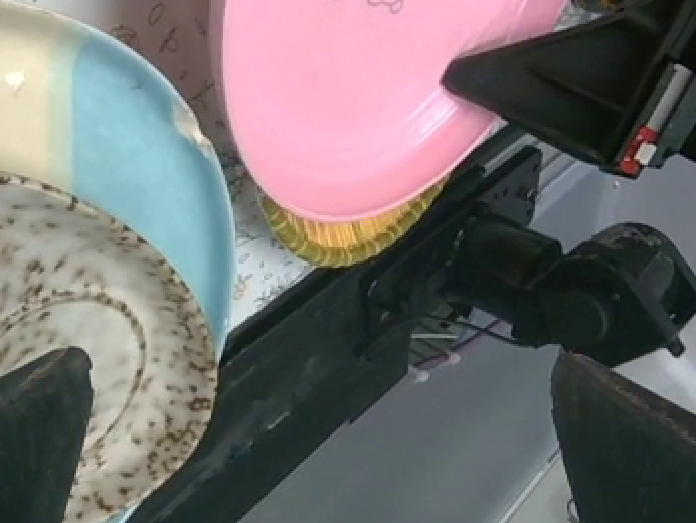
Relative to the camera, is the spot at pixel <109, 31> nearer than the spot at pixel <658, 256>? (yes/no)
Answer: Yes.
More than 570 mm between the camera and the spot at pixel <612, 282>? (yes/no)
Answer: No.
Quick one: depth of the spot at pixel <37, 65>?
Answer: 198 mm.
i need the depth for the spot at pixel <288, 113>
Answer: 285 mm.
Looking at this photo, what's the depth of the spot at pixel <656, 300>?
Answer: 442 mm.
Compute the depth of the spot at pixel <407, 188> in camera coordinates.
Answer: 347 mm.
